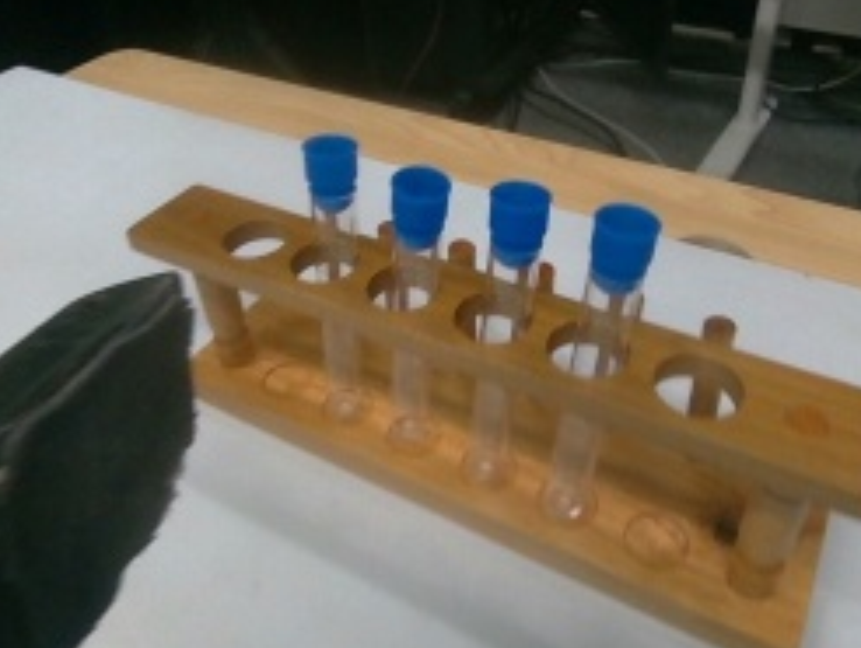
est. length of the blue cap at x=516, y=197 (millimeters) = 21
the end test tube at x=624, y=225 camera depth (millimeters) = 185
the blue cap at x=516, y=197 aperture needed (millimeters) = 14
